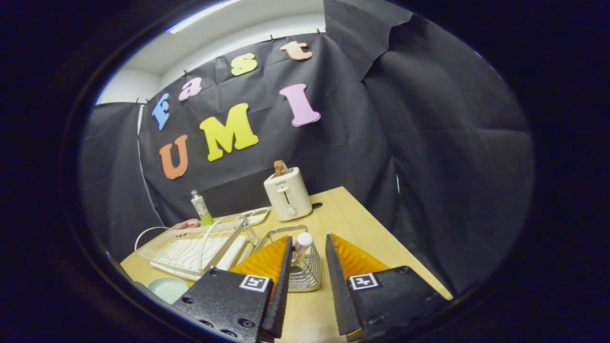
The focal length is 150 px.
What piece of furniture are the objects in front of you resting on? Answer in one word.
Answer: Table
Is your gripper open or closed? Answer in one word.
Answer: Open
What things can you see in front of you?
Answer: I can see a white toaster with bread in it, a wire basket, a white rack, a bottle with a green lower part, and colourful letters on a black curtain.
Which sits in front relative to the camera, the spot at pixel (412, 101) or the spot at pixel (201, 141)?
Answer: spot at pixel (412, 101)
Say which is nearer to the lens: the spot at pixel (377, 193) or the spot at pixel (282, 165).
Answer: spot at pixel (282, 165)
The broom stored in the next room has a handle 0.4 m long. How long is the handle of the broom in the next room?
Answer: 0.4 m long
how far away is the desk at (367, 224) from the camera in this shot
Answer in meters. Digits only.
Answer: 0.302
